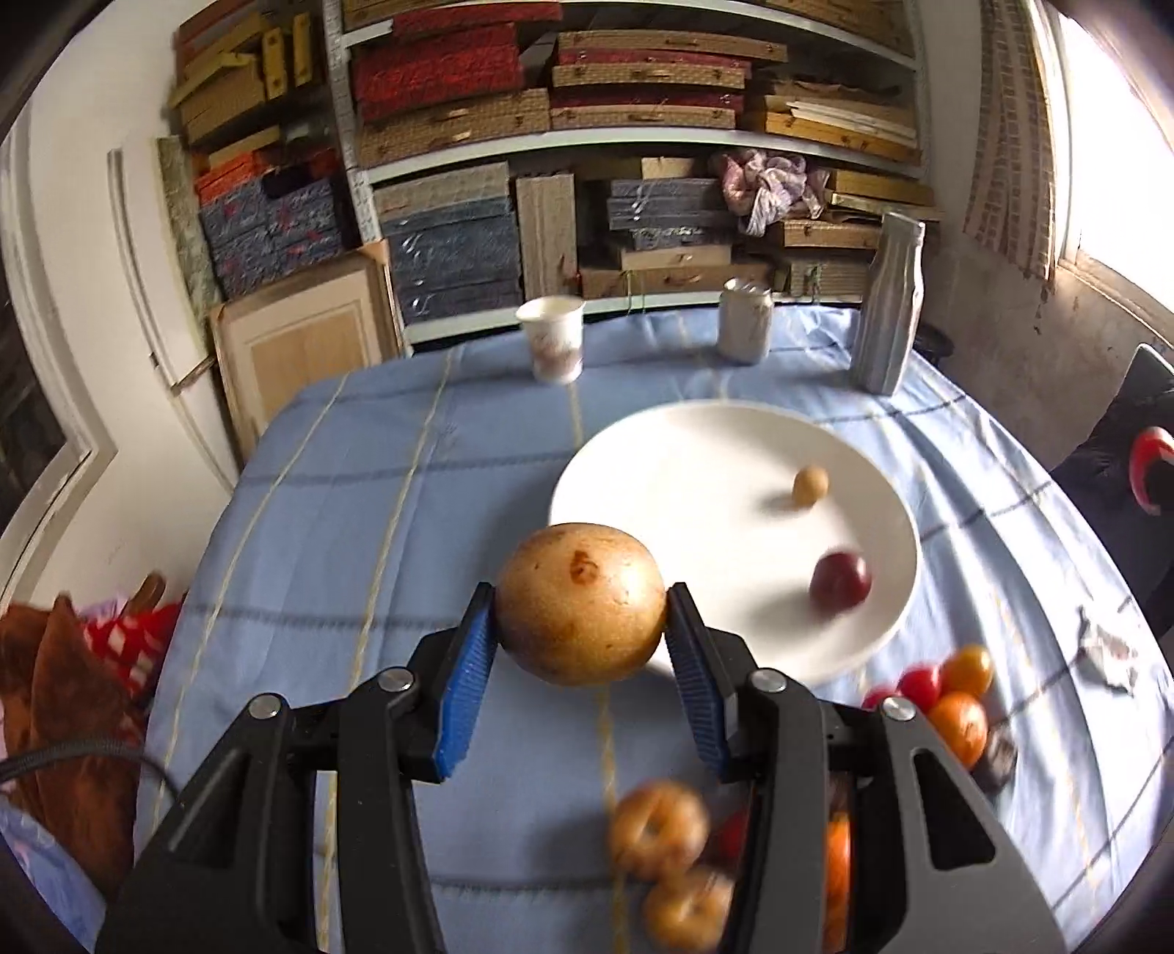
1. Which is it in the photo: is the small brown fruit at [808, 488] to the left or to the right of the tan round fruit at [580, 591]?
Right.
2. Seen from the camera, does the tan round fruit at [580, 591] have to move closer or farther to get over to the small brown fruit at [808, 488]?
Farther.
3. Quick check: is the tan round fruit at [580, 591] too wide for fingers that open to 1 in?
Yes.
4. Would a robot that picked up the tan round fruit at [580, 591] and carried it to the white oval plate at [695, 478] need to move it farther from the camera or closer to the camera?
Farther.
